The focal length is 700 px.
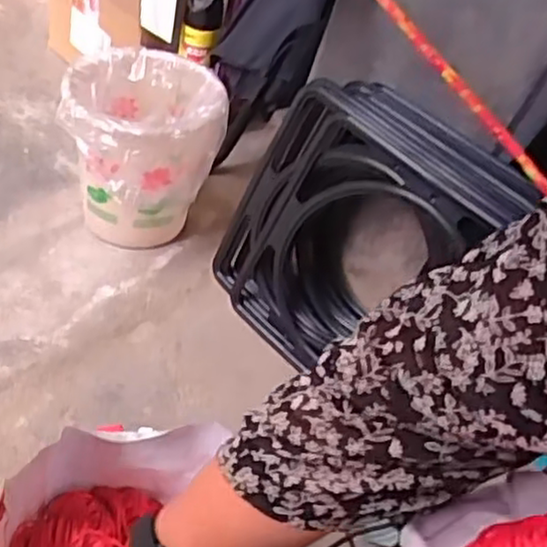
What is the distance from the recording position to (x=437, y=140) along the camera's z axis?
0.81 meters

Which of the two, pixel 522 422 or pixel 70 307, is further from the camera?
pixel 70 307

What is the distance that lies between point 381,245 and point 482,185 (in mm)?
211

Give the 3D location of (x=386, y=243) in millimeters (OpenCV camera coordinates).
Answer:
(137, -37, 968)

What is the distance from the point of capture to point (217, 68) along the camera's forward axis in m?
1.05

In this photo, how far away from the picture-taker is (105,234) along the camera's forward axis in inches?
42.13

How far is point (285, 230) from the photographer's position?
3.010 ft

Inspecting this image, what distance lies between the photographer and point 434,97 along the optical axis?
83.5 centimetres

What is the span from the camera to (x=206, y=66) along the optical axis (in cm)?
105.3

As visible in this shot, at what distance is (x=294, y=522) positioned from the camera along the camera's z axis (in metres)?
0.38

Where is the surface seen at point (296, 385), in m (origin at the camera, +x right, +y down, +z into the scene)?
(0.010, 0.060, 0.383)

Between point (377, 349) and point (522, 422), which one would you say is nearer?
point (522, 422)

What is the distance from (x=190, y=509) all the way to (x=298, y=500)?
2.62 inches

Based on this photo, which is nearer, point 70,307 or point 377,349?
point 377,349

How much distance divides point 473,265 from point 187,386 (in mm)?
624

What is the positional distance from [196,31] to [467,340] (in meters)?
0.89

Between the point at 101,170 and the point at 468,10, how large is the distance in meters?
0.46

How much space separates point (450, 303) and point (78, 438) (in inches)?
13.97

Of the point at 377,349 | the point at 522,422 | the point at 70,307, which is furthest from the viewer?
the point at 70,307

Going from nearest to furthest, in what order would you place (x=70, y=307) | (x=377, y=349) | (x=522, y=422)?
(x=522, y=422) → (x=377, y=349) → (x=70, y=307)

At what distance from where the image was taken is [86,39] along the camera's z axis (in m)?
1.31

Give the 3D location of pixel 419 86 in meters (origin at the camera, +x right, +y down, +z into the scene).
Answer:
(0.151, -0.204, 0.846)

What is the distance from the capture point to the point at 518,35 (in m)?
0.74
